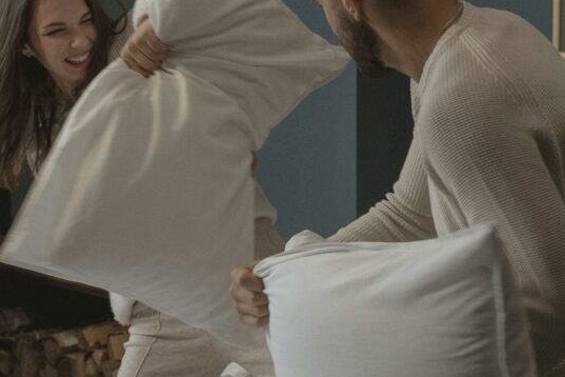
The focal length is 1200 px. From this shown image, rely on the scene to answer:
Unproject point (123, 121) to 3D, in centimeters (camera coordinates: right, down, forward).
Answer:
(-28, -12, 215)

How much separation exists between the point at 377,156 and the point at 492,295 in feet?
7.55

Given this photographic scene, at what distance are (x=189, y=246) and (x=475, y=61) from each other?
3.15 feet

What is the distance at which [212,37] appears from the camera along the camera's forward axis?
88.5 inches

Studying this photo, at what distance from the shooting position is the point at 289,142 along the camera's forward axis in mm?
3728

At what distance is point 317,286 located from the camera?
4.83ft

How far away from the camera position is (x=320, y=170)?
11.9 feet

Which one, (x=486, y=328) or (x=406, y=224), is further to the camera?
(x=406, y=224)

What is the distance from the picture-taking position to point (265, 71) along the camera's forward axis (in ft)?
7.62

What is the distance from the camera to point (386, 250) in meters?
1.44

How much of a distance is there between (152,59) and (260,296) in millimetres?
708

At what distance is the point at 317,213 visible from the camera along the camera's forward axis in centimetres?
368

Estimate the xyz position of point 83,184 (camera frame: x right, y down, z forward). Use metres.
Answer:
(-0.35, -0.01, 2.13)

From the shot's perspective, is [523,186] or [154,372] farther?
[154,372]

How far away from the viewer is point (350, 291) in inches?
55.7

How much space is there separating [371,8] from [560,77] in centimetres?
27

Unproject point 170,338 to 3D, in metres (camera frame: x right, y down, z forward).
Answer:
(-0.23, 0.30, 2.47)

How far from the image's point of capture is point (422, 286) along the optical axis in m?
1.32

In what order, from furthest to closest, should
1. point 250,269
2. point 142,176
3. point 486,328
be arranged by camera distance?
point 142,176
point 250,269
point 486,328

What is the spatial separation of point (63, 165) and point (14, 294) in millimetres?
2234

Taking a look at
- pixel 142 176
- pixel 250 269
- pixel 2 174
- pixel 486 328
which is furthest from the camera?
pixel 2 174

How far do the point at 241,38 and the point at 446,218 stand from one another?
2.85ft

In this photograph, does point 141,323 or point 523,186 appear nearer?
point 523,186
